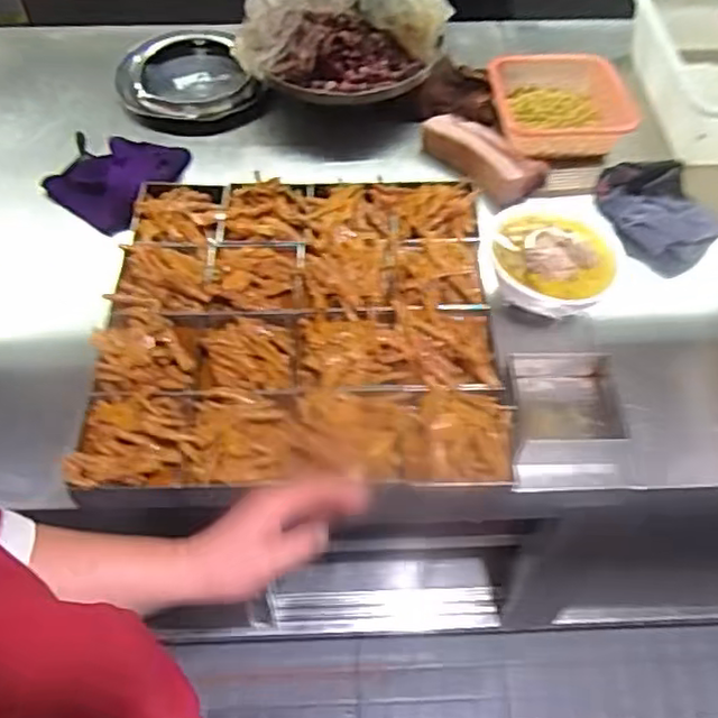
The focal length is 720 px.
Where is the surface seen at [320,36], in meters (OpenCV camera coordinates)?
(-0.063, -0.528, 1.172)

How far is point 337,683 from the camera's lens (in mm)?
1499

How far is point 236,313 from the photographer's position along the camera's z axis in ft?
3.062

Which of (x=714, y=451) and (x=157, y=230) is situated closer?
(x=714, y=451)

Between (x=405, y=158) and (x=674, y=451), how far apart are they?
615 millimetres

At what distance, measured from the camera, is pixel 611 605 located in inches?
52.98

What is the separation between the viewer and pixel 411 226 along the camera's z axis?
39.11 inches

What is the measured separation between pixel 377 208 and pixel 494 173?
20.9cm

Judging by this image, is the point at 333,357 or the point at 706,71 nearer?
the point at 333,357

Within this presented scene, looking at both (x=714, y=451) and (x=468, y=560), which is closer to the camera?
(x=714, y=451)

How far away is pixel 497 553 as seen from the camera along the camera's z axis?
1395 mm

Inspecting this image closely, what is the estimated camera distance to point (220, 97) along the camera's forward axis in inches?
50.05

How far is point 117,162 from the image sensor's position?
1148 mm

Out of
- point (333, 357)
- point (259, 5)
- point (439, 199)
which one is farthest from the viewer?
point (259, 5)

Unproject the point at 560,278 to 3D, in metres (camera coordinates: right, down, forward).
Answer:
(0.260, -0.104, 0.927)

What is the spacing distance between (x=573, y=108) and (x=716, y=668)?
3.882ft

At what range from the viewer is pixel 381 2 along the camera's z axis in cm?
115.5

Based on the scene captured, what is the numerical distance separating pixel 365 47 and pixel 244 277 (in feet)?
1.631

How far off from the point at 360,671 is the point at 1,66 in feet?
4.697

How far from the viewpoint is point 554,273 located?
3.049 ft

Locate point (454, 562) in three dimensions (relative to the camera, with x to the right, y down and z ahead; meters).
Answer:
(0.187, 0.397, 1.396)

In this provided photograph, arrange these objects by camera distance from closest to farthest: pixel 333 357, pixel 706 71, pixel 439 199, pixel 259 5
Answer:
pixel 333 357 → pixel 439 199 → pixel 259 5 → pixel 706 71

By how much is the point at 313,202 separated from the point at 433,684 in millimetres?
1038
